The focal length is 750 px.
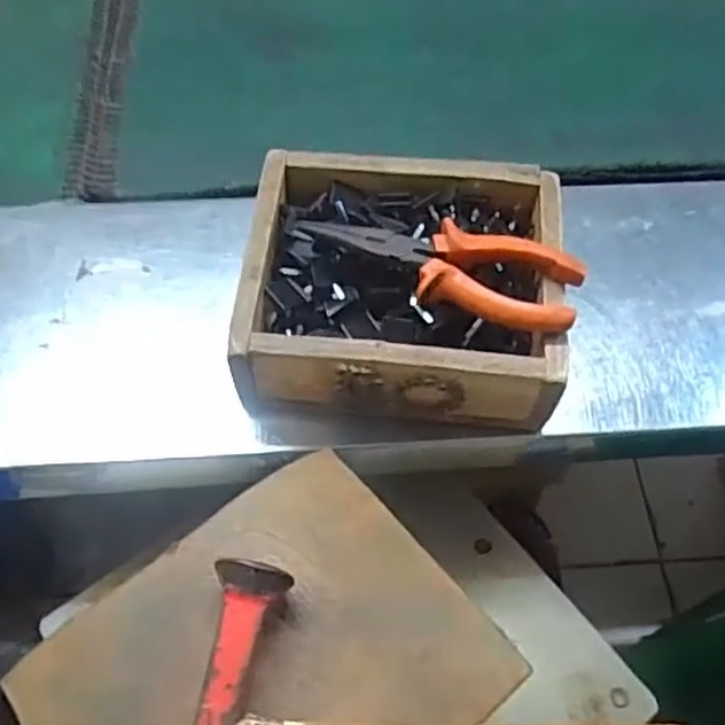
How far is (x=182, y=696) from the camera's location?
32.9cm

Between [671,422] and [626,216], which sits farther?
[626,216]

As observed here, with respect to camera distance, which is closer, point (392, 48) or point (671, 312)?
point (671, 312)

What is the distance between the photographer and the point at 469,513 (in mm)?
539

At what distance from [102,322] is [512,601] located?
0.324 metres

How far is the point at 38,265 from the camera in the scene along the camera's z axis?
1.596 feet

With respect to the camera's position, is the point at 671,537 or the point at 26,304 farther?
the point at 671,537

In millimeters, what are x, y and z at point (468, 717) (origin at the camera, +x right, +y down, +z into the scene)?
(46, 155, 327)

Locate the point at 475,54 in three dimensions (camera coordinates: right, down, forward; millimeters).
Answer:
(97, -264, 641)

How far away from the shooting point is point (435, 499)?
544mm

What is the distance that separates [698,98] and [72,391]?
1.752 feet

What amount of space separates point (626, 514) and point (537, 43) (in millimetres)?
850

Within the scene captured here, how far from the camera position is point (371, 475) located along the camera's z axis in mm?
553

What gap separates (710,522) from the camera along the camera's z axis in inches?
48.08

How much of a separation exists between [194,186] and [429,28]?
0.875 feet

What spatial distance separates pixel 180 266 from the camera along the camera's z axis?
19.27 inches

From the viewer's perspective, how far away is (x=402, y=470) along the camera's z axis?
1.793ft

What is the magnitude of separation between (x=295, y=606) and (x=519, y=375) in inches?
6.33

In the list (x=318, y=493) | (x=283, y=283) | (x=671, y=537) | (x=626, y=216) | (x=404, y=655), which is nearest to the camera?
(x=404, y=655)

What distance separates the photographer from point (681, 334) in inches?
18.64

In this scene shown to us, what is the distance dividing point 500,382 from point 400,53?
0.374 meters

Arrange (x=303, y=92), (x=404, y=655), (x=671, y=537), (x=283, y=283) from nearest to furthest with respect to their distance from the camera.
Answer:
1. (x=404, y=655)
2. (x=283, y=283)
3. (x=303, y=92)
4. (x=671, y=537)

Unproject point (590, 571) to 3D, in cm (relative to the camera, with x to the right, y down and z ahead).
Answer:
(37.4, 34.4, 123.2)
